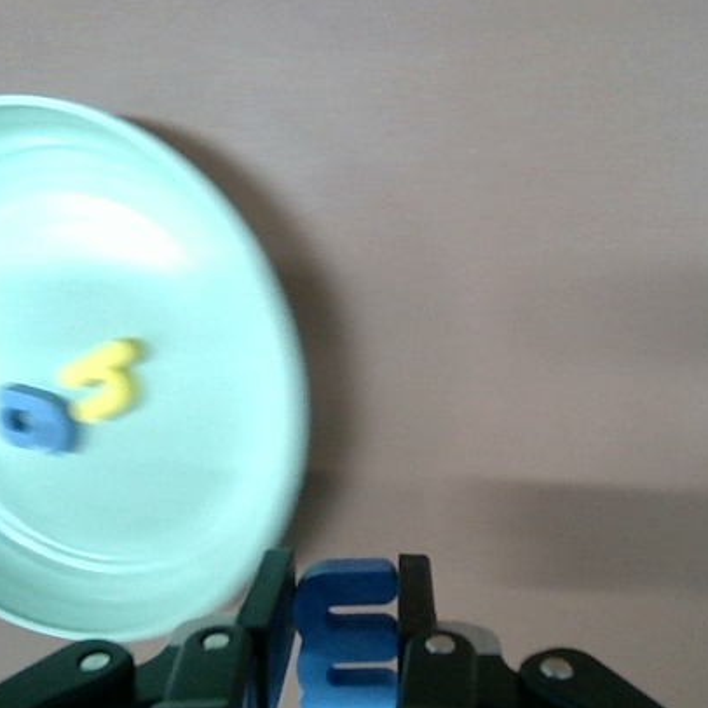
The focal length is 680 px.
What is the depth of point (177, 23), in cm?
22.8
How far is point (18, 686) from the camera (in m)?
0.103
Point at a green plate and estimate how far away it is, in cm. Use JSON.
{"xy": [20, 234], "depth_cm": 25.2}
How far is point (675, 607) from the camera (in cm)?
22.9
